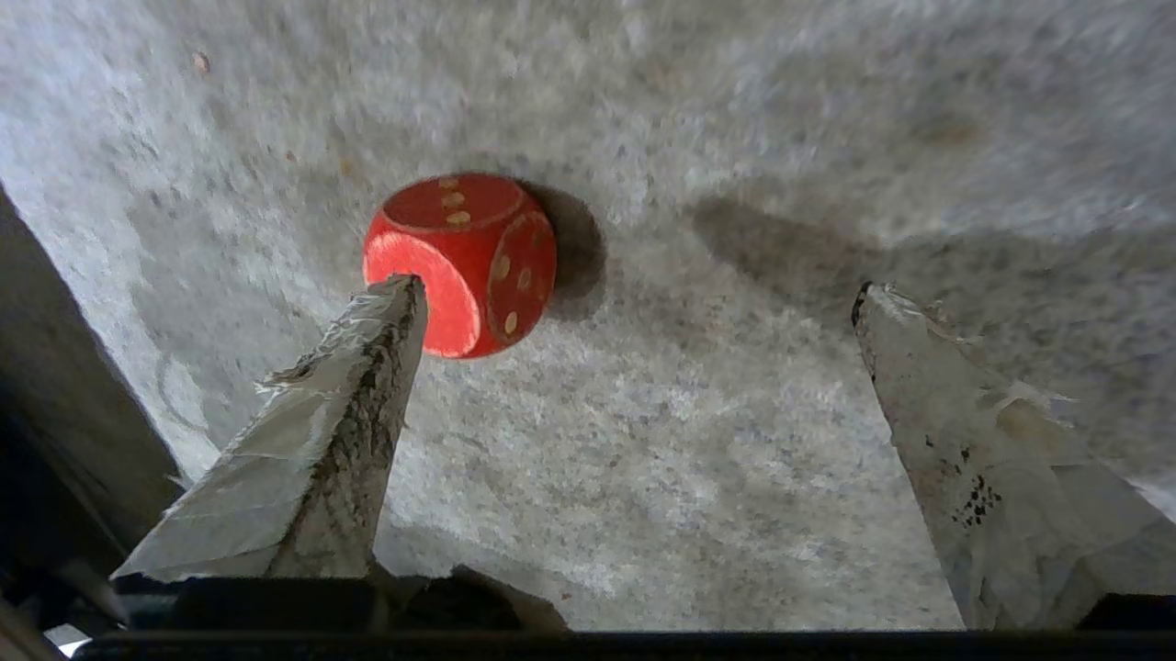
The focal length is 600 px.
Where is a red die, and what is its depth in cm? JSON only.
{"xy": [459, 232], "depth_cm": 17.7}
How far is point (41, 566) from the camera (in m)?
1.268
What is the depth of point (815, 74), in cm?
15.3
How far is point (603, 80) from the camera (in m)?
0.178
